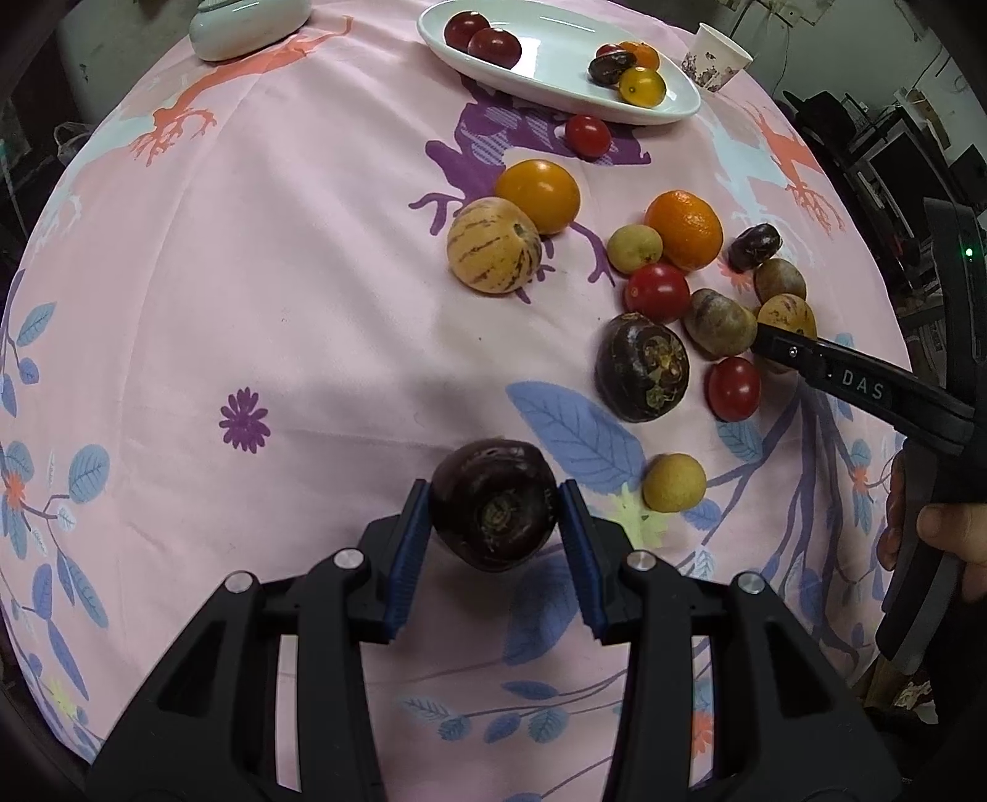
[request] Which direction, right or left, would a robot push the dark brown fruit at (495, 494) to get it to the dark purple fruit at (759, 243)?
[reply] right
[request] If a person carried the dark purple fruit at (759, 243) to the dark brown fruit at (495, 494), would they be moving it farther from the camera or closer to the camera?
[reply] closer
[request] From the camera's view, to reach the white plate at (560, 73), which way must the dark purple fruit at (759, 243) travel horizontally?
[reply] left
